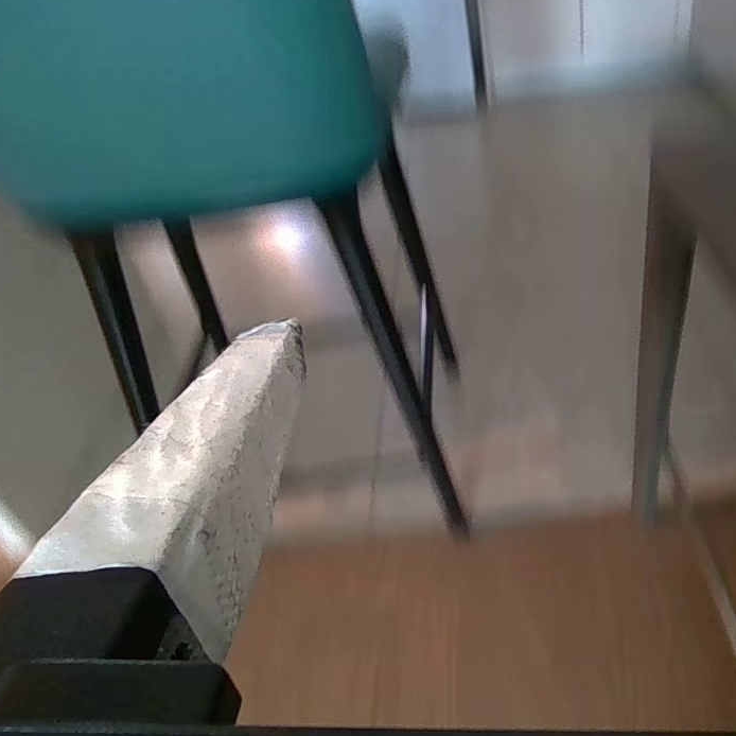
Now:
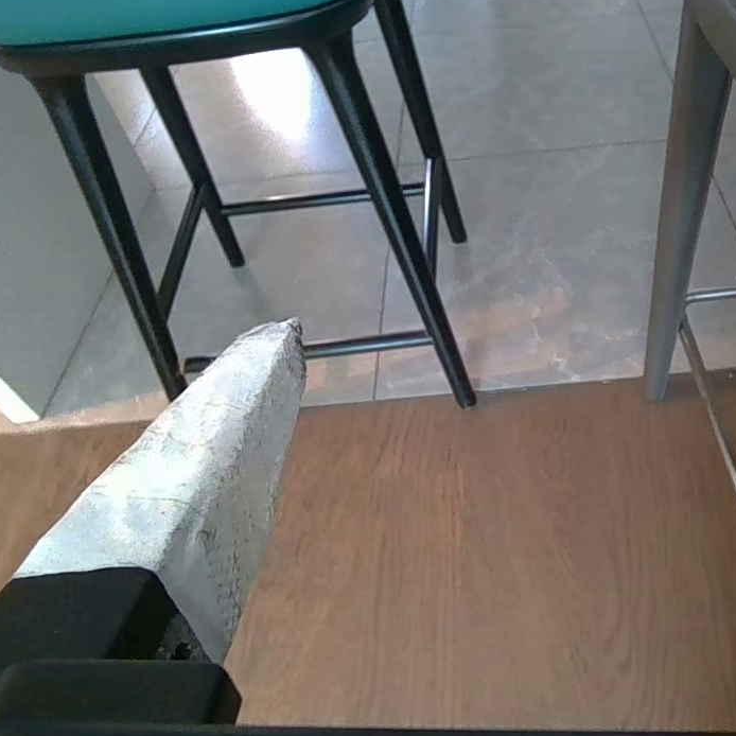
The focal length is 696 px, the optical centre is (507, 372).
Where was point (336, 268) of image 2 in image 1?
[335, 400]
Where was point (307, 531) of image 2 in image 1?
[301, 665]
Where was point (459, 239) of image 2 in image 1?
[452, 371]
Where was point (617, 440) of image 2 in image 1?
[608, 565]
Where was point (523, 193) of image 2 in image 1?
[512, 327]
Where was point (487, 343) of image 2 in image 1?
[480, 471]
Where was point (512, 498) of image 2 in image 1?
[507, 627]
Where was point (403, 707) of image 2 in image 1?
out of view
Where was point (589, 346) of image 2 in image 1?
[578, 472]
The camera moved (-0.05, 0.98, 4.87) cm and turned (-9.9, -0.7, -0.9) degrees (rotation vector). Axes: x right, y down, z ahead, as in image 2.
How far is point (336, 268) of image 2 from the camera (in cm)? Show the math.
Match in image 1: (335, 400)
Lens distortion: small
Without the rotation = (335, 400) rotated by (9.9, 0.7, 0.9) degrees = (343, 277)
Disparity in y = 277 − 268 = 9 px, too small to triangulate
Depth ≈ 120.8 cm
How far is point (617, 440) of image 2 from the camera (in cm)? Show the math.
Match in image 1: (608, 565)
Lens distortion: small
Without the rotation = (608, 565) rotated by (9.9, 0.7, 0.9) degrees = (611, 442)
Disparity in x = 611 − 617 = -6 px, too small to triangulate
Depth ≈ 93.3 cm
